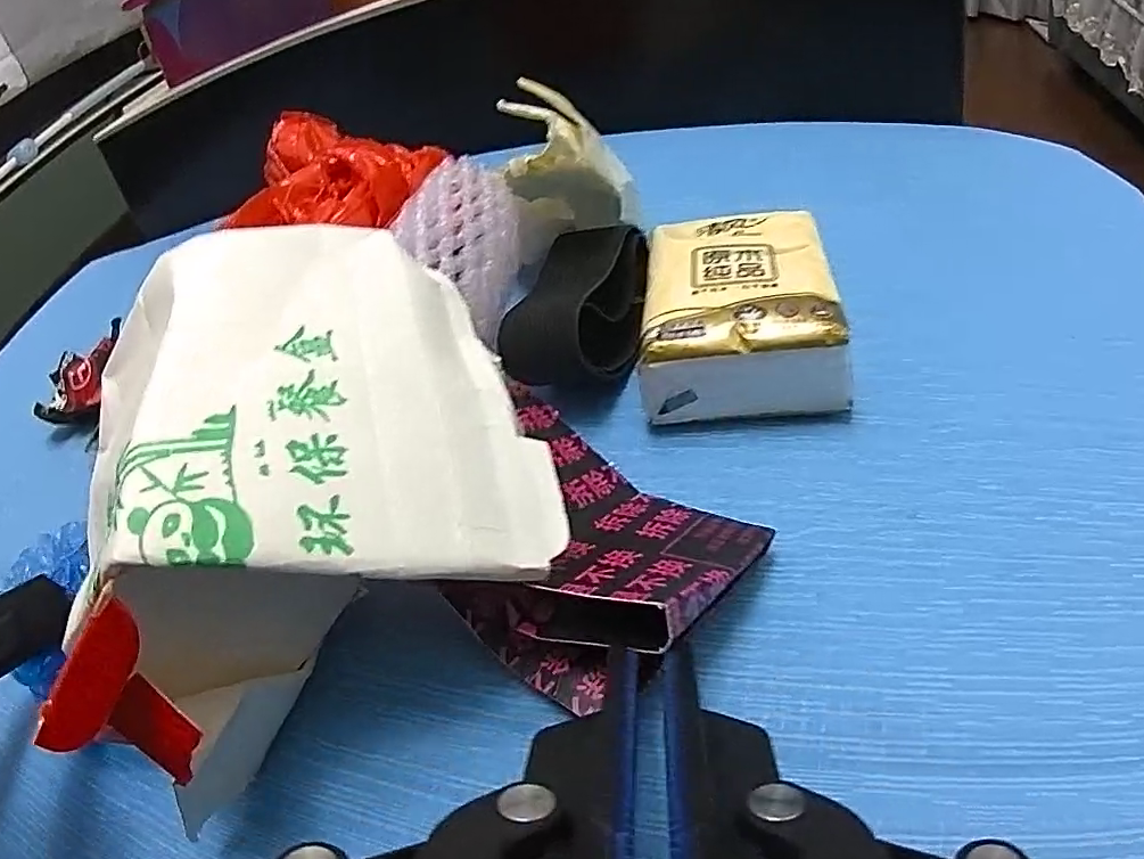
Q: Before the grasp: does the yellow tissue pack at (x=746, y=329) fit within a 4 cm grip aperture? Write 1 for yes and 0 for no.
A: 0
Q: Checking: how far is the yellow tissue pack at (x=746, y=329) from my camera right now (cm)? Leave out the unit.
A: 16.4
